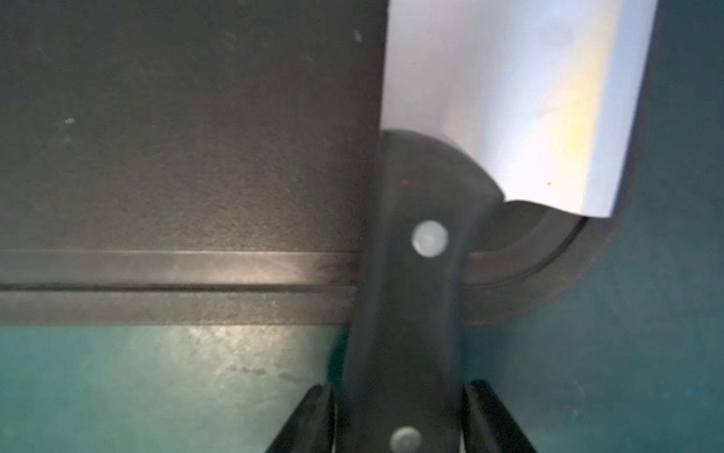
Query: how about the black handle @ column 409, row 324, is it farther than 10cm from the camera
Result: no
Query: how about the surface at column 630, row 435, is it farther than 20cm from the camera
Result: no
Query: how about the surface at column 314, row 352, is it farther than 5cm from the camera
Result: yes
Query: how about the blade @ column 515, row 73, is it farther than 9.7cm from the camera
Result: no
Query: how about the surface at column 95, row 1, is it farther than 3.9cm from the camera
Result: yes
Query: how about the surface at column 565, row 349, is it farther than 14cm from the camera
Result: no
